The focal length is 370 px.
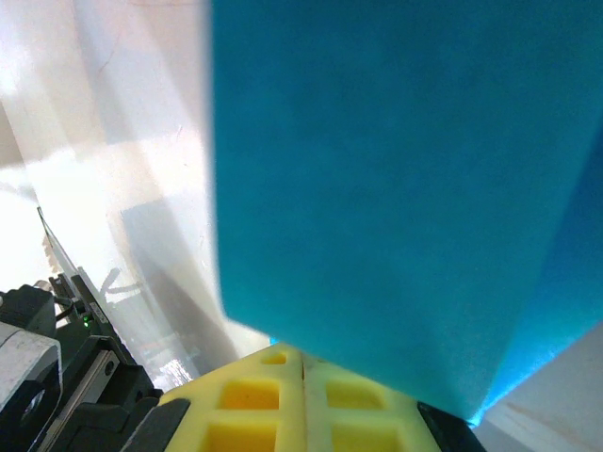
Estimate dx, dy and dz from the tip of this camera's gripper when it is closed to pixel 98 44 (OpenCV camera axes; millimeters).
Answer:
(-78, -103, 46)

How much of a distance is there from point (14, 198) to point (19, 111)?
0.238m

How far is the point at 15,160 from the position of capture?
0.548 meters

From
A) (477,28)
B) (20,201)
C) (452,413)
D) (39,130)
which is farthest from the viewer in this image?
(20,201)

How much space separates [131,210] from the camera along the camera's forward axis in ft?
0.589

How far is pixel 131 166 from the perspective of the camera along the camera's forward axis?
0.156 metres

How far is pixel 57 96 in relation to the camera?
225 mm

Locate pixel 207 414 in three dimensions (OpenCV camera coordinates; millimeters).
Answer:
(-15, 30, 59)

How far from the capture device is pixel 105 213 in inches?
9.05

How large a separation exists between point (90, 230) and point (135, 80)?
0.678ft

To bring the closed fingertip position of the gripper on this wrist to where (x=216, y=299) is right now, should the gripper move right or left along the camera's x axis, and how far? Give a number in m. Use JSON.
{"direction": "left", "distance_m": 0.032}

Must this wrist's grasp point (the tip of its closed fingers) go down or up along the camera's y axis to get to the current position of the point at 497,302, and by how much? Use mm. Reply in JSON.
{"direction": "up", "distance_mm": 23}

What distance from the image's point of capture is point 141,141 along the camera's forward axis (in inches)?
5.43

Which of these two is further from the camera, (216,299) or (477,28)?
(216,299)

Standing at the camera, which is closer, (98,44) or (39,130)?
(98,44)

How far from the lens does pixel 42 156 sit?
367 mm

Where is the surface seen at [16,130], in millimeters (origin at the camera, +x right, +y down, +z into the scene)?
(-370, -125, 479)

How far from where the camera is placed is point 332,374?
72 millimetres

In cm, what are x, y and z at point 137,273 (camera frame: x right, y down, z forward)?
(-9.7, 2.8, 22.0)

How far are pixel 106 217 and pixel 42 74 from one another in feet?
0.338

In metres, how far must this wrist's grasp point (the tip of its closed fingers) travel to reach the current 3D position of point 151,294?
0.150

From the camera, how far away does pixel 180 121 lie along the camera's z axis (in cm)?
10.8

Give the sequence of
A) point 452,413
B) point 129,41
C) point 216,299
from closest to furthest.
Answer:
point 452,413
point 129,41
point 216,299

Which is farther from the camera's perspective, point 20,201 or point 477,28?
point 20,201

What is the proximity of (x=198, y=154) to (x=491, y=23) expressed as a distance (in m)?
0.084

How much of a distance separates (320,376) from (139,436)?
0.108 feet

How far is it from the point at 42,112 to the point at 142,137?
209 mm
